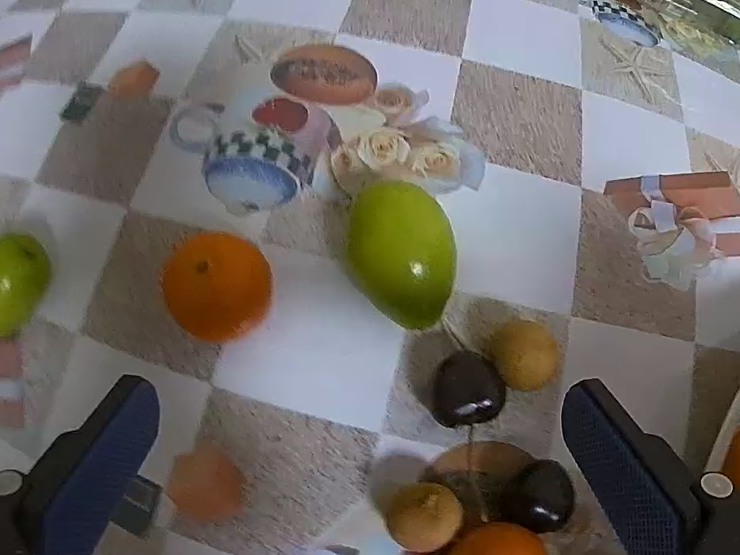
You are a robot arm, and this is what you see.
Look at the orange at (218,281): is the green fruit at (402,255) to its left or its right in the photo?
Right.
Is the green fruit at (402,255) too wide to be grasped by fingers that can open only to 0.02 m?
Yes.
